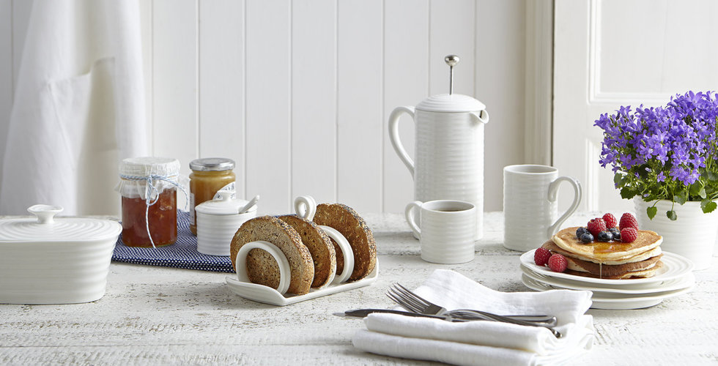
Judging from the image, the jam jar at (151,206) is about 0.12 metres long.
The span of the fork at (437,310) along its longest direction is 0.19 metres.
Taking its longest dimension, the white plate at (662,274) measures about 0.20 metres.
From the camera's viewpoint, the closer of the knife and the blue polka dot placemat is the knife.
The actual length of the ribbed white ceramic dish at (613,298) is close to 0.19 metres.
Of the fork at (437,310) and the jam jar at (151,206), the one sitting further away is the jam jar.
